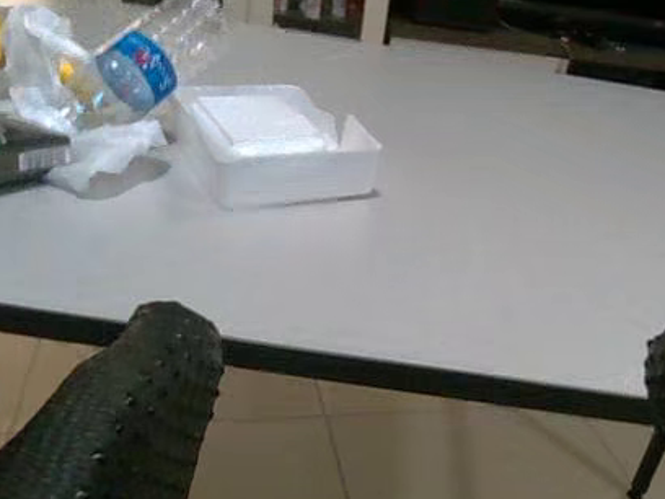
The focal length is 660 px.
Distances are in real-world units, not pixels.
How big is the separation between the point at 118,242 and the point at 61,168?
7.4cm

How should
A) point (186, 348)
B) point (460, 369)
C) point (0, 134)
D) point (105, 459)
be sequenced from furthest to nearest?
point (0, 134) → point (460, 369) → point (186, 348) → point (105, 459)

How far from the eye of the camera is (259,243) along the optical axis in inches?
14.15

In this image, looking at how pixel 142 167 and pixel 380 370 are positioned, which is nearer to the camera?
pixel 380 370

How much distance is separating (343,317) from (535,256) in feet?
0.445

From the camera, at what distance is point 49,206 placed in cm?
36.9

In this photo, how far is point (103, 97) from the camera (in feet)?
1.392

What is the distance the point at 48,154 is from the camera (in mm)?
380

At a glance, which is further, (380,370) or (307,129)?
(307,129)

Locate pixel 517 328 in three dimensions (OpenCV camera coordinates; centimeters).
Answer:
(8.8, 3.8, 31.0)

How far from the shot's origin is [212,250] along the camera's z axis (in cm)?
34.8

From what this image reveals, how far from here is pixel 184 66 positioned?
18.53 inches

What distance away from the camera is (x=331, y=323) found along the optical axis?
0.302 metres

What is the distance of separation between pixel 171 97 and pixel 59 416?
1.383 feet

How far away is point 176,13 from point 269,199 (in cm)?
15.2

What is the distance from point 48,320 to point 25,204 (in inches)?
4.01

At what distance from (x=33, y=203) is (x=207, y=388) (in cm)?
31.3

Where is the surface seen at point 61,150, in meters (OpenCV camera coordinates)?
(-0.152, -0.055, 0.385)

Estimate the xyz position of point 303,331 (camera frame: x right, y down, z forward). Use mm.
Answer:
(-13, 37, 295)

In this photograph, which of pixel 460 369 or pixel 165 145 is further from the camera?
pixel 165 145

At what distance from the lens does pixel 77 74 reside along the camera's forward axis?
1.400 feet

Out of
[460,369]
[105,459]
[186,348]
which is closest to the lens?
[105,459]

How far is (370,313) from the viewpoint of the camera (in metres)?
0.311
